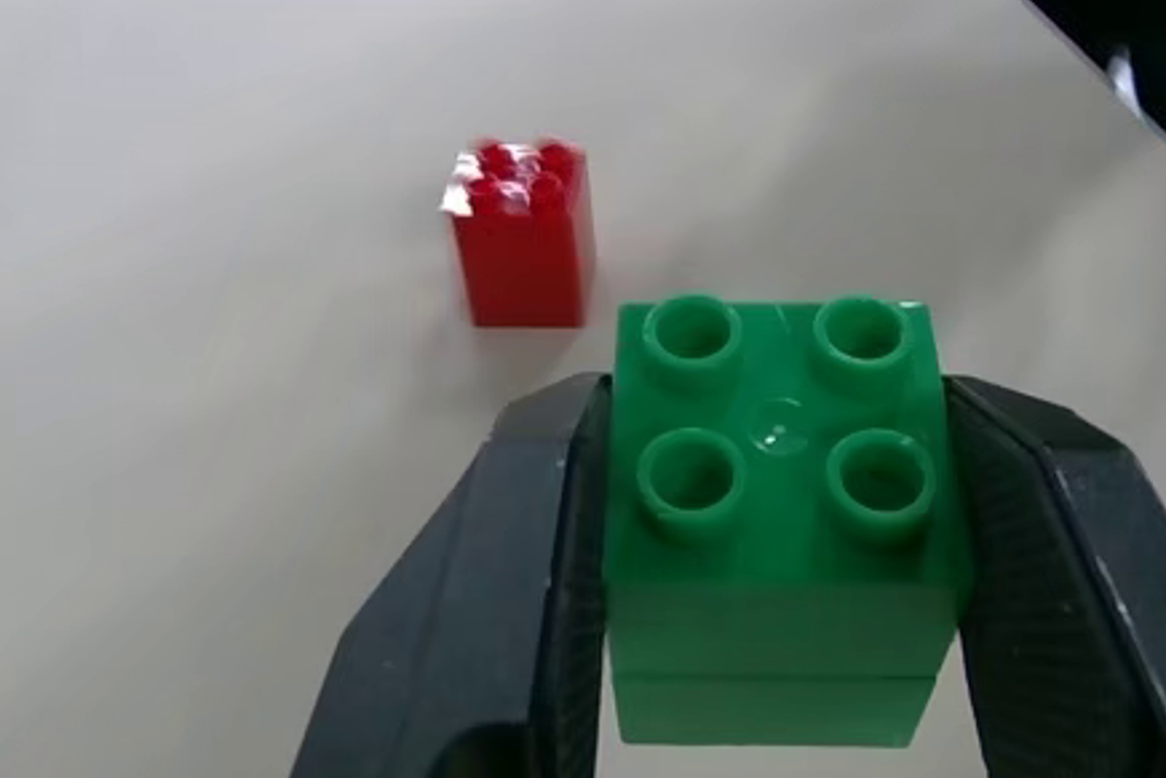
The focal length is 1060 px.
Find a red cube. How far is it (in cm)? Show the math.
Location: (520, 207)
Edge pixels: (514, 144), (522, 328)
Size in pixels = sqrt((522 - 514)**2 + (328 - 144)**2) = 184 px
Actual size ~ 4.9 cm
Depth = focal length * actual size / size in pixels = 1060 * 4.9 / 184 = 28.2 cm
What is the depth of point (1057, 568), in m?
0.070
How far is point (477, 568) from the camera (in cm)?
6.8
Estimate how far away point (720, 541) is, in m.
0.088
